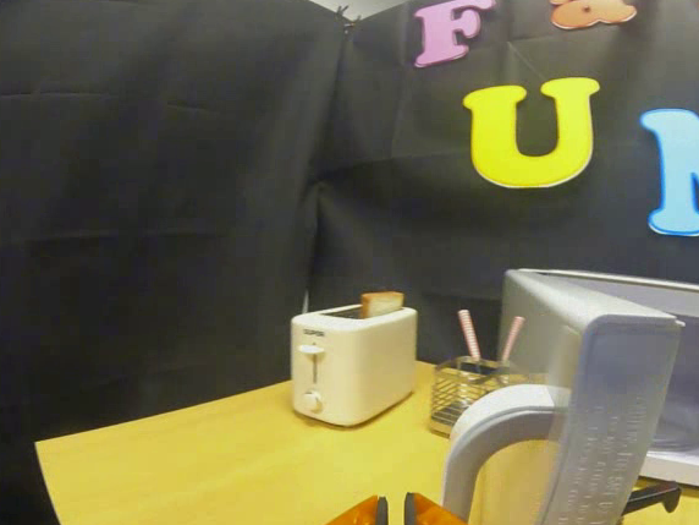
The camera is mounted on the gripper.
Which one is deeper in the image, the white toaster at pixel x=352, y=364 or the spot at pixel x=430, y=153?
Of the spot at pixel x=430, y=153 and the white toaster at pixel x=352, y=364, the one farther from the camera is the spot at pixel x=430, y=153.

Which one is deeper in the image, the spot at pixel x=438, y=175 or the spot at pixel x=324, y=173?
Of the spot at pixel x=324, y=173 and the spot at pixel x=438, y=175, the one farther from the camera is the spot at pixel x=324, y=173.

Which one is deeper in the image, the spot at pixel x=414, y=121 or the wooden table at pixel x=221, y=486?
Of the wooden table at pixel x=221, y=486 and the spot at pixel x=414, y=121, the one farther from the camera is the spot at pixel x=414, y=121.

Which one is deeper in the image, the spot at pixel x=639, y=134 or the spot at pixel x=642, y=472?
Of the spot at pixel x=642, y=472 and the spot at pixel x=639, y=134, the one farther from the camera is the spot at pixel x=639, y=134.

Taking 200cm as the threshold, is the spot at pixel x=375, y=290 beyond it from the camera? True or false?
false

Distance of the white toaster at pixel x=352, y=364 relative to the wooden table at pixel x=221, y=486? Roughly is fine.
A straight line from the wooden table at pixel x=221, y=486 to the white toaster at pixel x=352, y=364 would be 23cm long.

